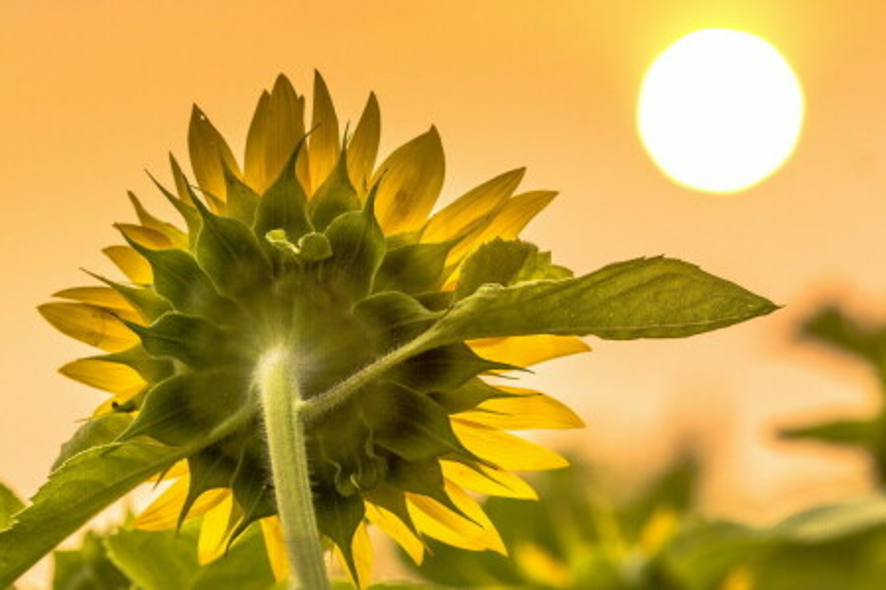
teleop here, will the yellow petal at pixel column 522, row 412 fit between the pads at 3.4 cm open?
Yes
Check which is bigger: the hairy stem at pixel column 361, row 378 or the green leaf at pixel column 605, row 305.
The green leaf
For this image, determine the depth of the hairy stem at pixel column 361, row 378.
80 cm
